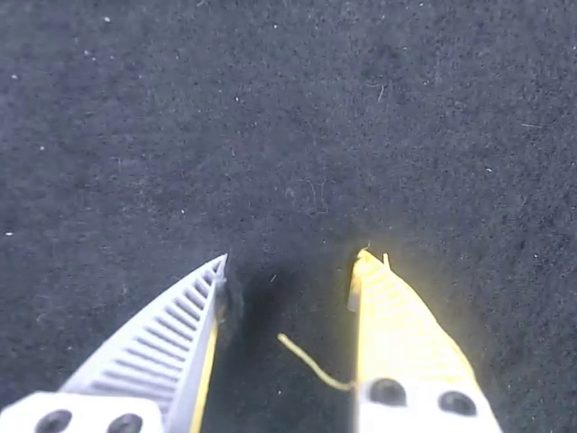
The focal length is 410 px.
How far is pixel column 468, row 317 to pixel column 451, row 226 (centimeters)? 3.6
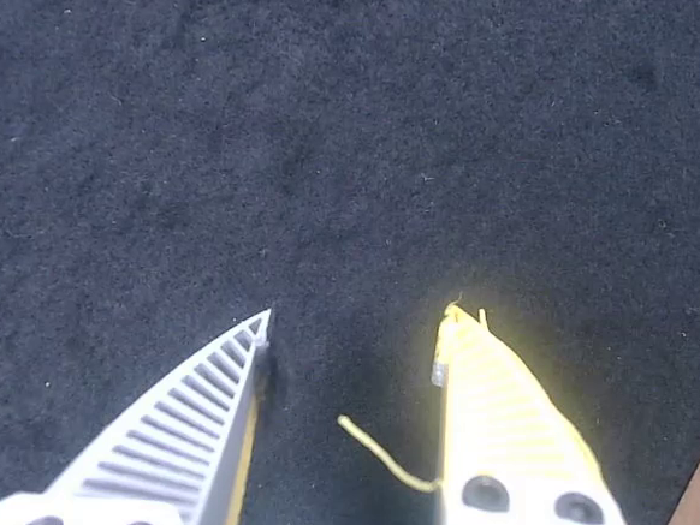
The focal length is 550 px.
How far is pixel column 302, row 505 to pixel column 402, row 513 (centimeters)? 3.0
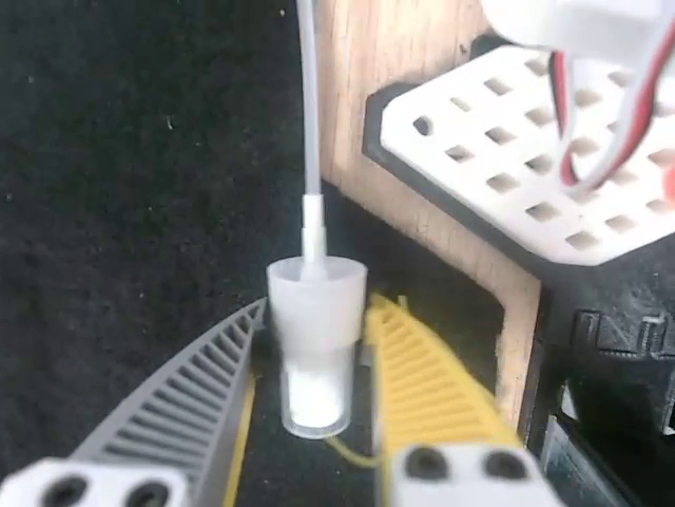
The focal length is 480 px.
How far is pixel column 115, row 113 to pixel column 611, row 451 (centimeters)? 15.8
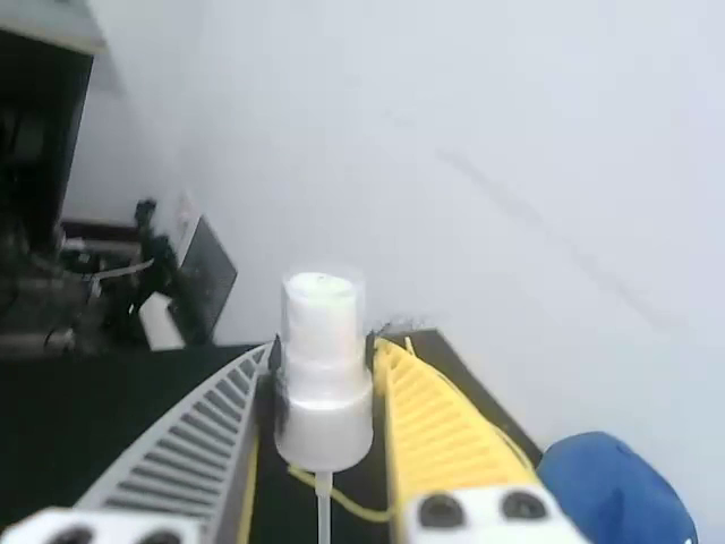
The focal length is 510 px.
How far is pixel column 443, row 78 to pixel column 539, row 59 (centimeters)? 17.3
